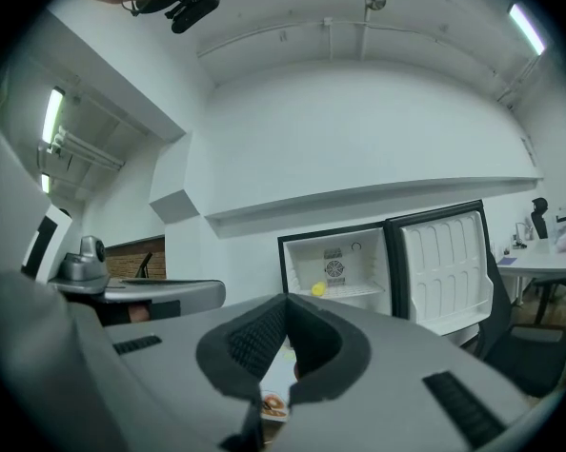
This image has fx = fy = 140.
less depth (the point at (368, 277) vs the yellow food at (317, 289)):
The yellow food at (317, 289)
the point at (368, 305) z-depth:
0.553 metres
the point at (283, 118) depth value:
0.873 metres
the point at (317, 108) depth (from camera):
0.836 metres
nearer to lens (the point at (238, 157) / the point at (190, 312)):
The point at (190, 312)
